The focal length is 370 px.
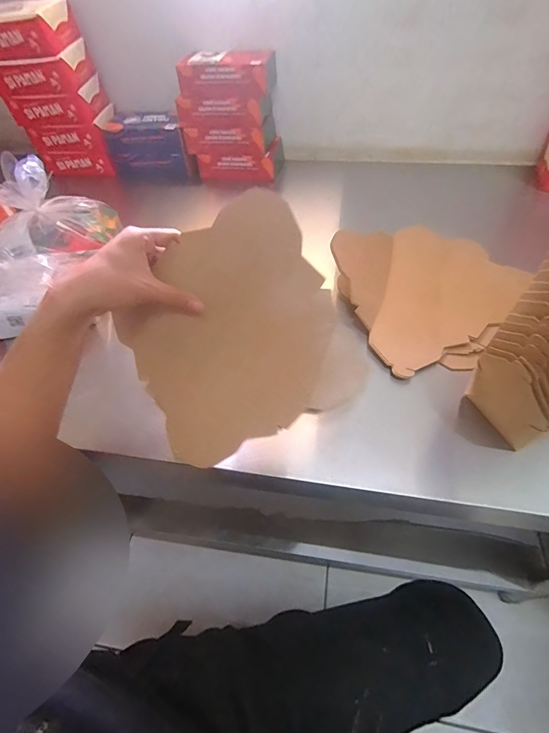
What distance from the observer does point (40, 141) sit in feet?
2.81

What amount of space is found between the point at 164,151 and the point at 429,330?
710mm

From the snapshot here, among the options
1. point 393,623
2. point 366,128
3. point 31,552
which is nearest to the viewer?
point 393,623

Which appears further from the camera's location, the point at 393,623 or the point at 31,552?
the point at 31,552

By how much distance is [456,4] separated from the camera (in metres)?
0.68

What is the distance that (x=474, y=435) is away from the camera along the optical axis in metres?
0.47

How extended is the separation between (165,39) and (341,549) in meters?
1.25

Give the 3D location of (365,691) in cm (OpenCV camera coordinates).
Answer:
(10.6, 37.8, 43.5)

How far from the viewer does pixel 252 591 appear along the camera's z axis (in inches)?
42.82

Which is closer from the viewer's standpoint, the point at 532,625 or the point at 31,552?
the point at 31,552

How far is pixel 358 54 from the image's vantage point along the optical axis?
2.514 feet

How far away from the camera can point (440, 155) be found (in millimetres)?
854

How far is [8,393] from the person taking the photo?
37.2cm

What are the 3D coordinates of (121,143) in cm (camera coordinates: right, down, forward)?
(-34.4, -50.0, 83.8)

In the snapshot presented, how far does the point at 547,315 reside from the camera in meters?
0.32

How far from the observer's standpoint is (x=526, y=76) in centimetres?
73.2

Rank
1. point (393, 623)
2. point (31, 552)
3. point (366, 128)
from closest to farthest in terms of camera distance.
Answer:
point (393, 623), point (31, 552), point (366, 128)

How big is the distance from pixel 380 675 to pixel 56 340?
531mm

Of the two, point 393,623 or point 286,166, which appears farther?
point 286,166

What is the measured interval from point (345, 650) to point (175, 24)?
111.9 centimetres

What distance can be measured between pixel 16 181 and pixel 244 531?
90.2 cm

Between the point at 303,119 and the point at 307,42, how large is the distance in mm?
135

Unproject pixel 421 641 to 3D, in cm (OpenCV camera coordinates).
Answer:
(18.8, 35.1, 47.8)
